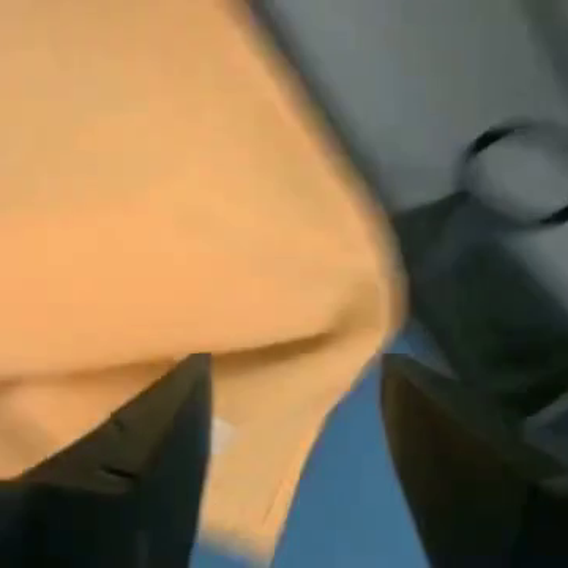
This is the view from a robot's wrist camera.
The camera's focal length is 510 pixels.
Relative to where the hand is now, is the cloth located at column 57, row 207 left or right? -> left
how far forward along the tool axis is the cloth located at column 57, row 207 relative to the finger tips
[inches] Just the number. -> 5.1
